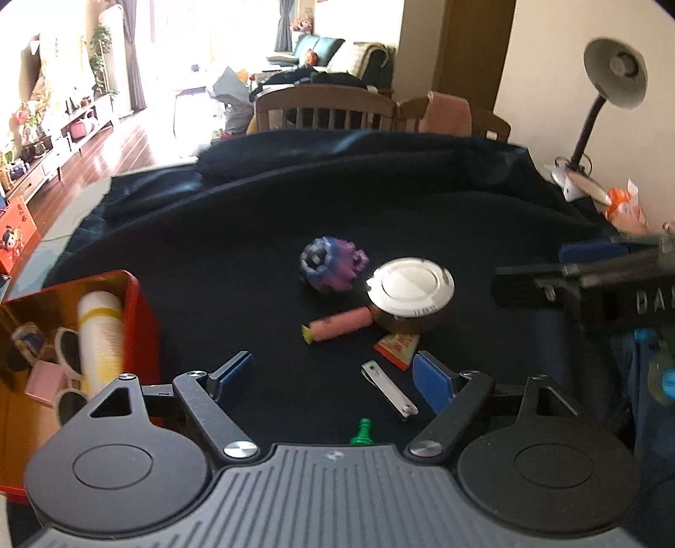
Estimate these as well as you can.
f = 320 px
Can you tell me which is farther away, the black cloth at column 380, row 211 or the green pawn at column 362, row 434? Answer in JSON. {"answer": "black cloth"}
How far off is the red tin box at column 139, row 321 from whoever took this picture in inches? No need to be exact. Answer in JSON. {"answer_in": 8}
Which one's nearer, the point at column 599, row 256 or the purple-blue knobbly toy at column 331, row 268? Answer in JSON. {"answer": "point at column 599, row 256"}
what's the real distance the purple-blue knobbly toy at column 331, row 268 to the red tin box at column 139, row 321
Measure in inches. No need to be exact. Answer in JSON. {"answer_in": 7}
